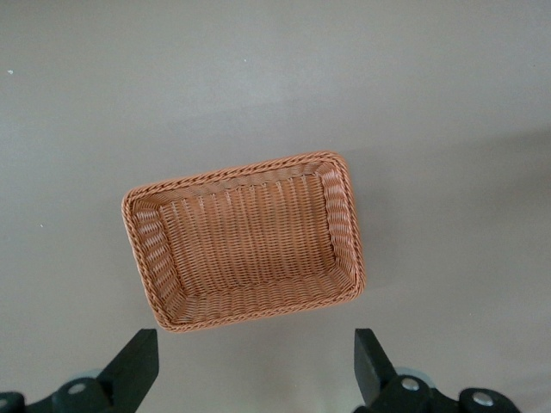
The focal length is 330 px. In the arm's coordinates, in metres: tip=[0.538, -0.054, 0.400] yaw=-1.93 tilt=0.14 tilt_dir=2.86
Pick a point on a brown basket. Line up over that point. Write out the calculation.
Brown basket: at (256, 240)
Where the gripper would land: (268, 192)
Gap right in the picture ≈ -0.023 m
Gap up in the picture ≈ -0.081 m
Picture right, in the arm's axes = (cos(yaw), sin(yaw)) = (cos(-1.93), sin(-1.93)) = (-0.352, -0.936)
Picture up, in the arm's axes = (-sin(yaw), cos(yaw)) = (0.936, -0.352)
Move = gap right · picture right + gap up · picture up = -0.023 · (-0.352, -0.936) + (-0.081) · (0.936, -0.352) = (-0.068, 0.050) m
Target = tip + move = (0.538, -0.054) + (-0.068, 0.050) = (0.470, -0.004) m
Length of the move = √((-0.068)² + 0.050²) = 0.084 m
Lined up already (within 0.02 m)? 0.084 ≥ 0.02, so no
